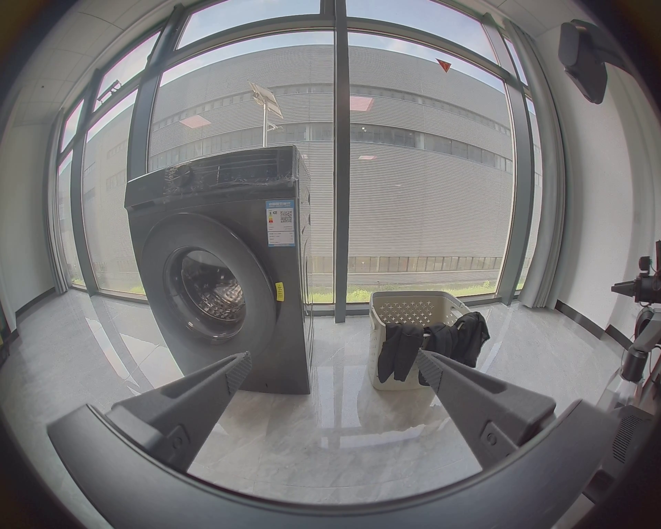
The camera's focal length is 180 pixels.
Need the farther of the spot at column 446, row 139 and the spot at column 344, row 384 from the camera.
spot at column 446, row 139

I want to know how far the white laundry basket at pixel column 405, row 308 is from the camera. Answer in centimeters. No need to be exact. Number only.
76

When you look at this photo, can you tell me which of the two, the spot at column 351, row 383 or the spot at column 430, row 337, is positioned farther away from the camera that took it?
spot at column 351, row 383

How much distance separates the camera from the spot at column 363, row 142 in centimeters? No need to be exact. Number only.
90

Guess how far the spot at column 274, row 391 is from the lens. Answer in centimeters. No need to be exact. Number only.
59

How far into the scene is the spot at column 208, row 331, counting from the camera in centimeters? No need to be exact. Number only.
51

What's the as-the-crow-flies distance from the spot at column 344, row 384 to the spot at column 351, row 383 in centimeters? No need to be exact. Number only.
3

